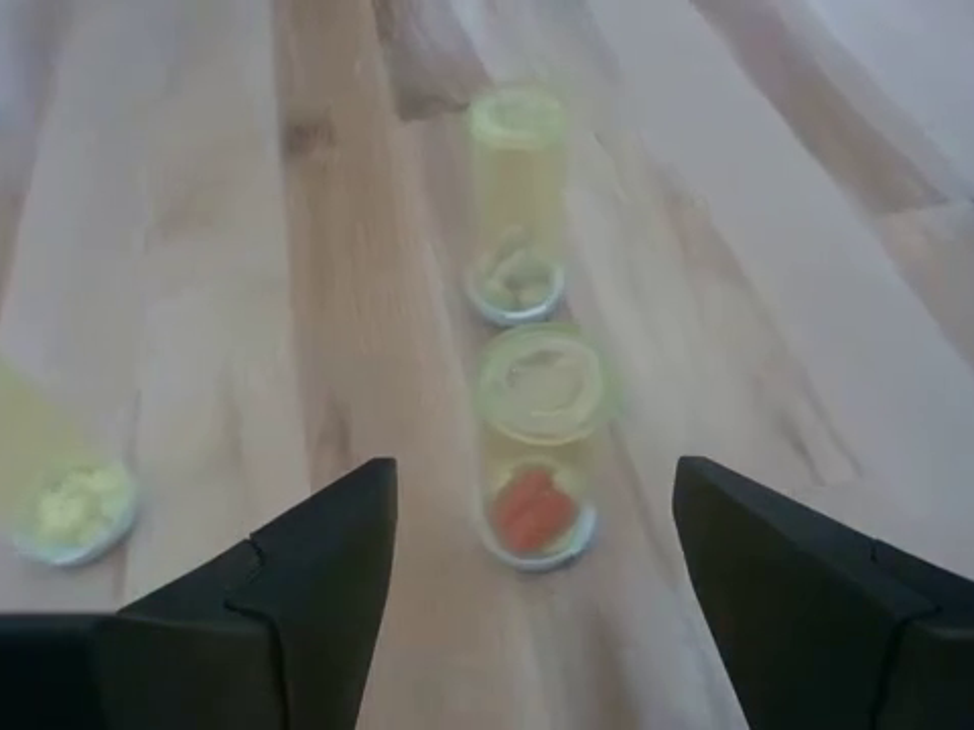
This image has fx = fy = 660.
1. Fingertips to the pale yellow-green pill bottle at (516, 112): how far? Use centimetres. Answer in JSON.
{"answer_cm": 8.2}
